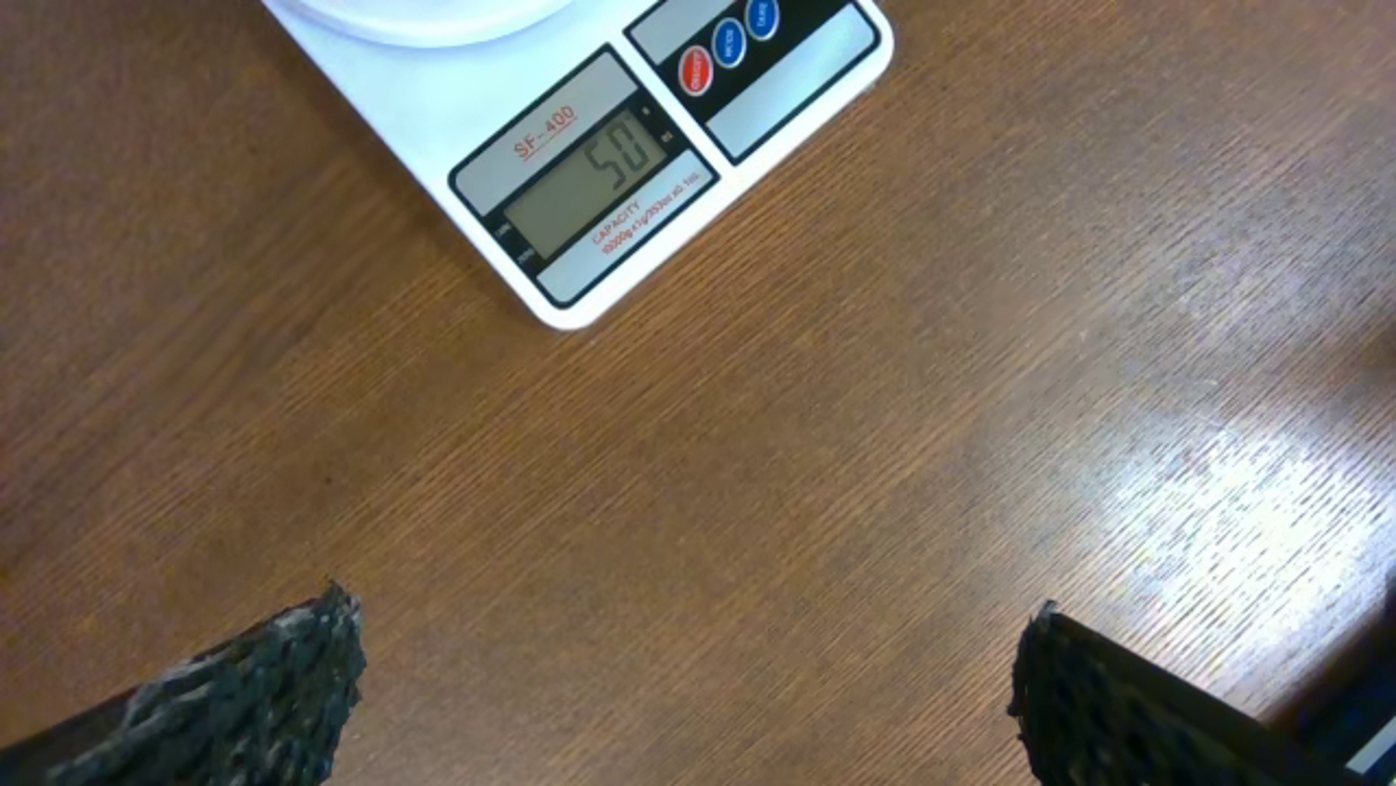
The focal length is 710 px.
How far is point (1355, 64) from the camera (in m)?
0.258
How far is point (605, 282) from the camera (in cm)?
22.6
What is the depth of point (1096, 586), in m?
0.242
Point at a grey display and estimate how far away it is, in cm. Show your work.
Pixel: (603, 167)
Endpoints: (523, 237), (645, 131)
Apparent span = √((645 − 523)² + (237 − 131)²) = 162 px
True span ≈ 5.2 cm
Depth = focal length × true span / apparent span = 710 × 5.2 / 162 = 22.8 cm
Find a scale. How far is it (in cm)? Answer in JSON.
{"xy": [590, 118], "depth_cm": 22.5}
